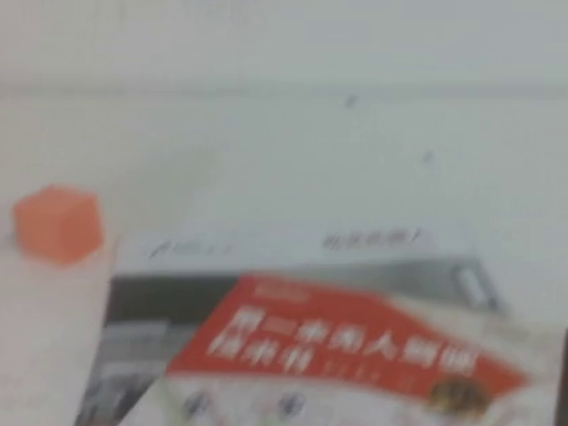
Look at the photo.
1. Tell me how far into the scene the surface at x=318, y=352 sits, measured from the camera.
Maybe 15.4 inches.
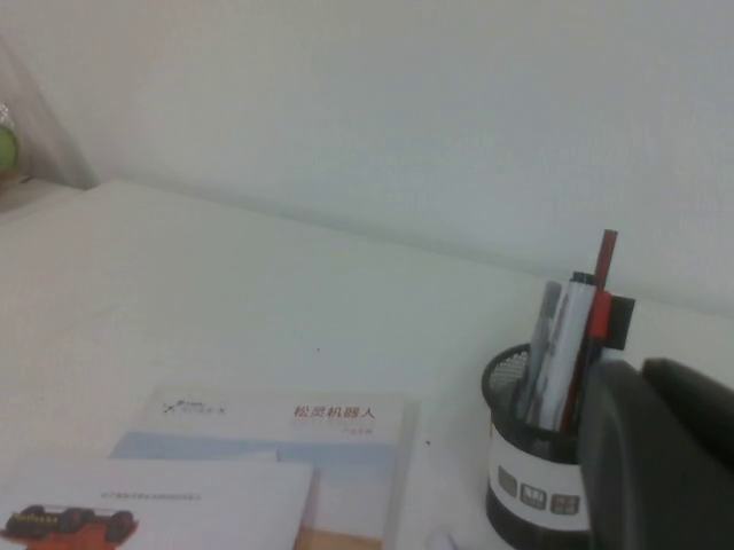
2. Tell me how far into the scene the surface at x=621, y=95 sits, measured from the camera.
Maybe 23.7 inches.
